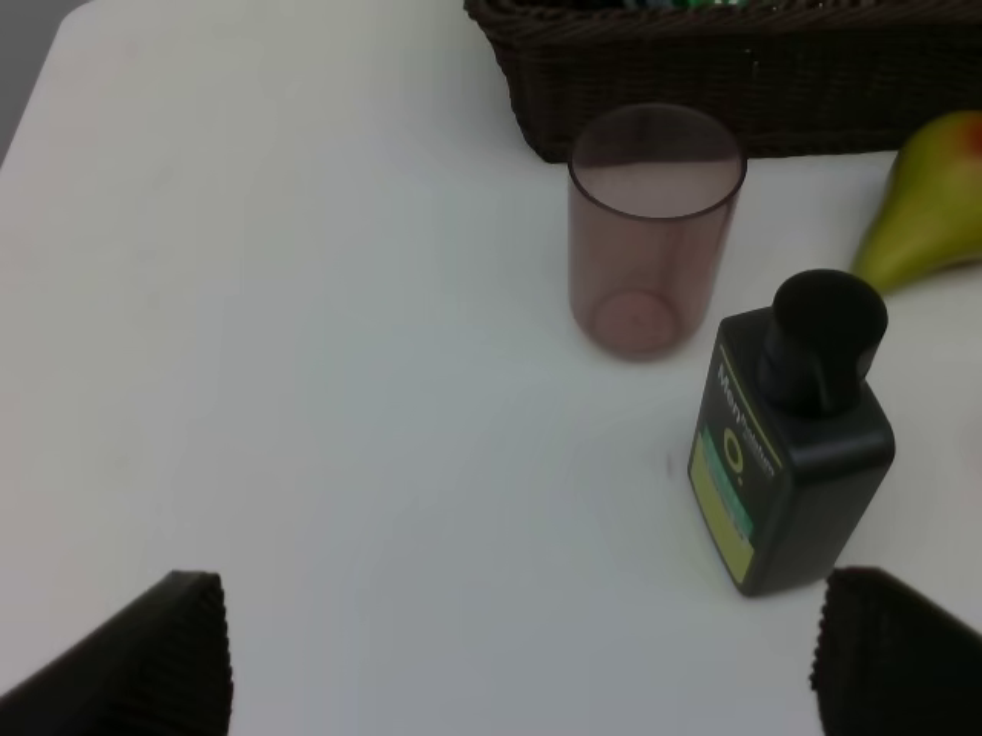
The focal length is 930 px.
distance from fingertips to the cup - 23 cm
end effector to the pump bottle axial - 13 cm
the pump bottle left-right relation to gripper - right
